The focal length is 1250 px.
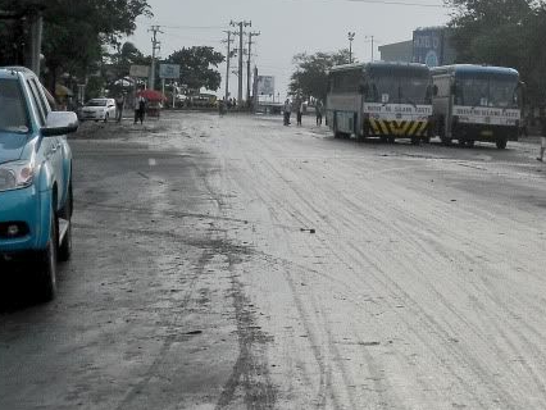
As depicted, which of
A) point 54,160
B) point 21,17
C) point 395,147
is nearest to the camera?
point 54,160

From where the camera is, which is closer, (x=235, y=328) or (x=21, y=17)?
(x=235, y=328)

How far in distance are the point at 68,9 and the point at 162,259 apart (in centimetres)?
4103

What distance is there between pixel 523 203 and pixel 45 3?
67.5ft

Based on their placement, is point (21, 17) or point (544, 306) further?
point (21, 17)

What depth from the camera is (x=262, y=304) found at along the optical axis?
31.7 feet

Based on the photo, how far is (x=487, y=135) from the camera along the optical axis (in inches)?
1864

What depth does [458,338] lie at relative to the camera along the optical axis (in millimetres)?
8216

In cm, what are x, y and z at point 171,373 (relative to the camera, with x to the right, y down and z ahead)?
(-57, 94, 728)

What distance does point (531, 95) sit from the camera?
73080 mm

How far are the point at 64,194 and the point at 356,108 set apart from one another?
37711mm

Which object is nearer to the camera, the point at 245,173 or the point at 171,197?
the point at 171,197

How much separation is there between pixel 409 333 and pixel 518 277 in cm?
302

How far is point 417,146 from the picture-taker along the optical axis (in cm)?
4593

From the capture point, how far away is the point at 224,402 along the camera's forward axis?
6538 mm

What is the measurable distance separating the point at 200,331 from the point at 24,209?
1.65m

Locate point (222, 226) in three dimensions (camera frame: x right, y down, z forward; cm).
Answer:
(-61, 25, 1549)

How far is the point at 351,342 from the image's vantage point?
812cm

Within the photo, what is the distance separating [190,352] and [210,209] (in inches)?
390

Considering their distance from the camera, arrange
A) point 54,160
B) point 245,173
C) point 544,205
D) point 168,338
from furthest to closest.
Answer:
point 245,173, point 544,205, point 54,160, point 168,338

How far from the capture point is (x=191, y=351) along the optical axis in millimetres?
7907

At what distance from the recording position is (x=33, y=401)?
22.1ft

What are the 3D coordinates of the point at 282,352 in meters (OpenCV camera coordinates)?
(0.07, 0.90, 7.80)
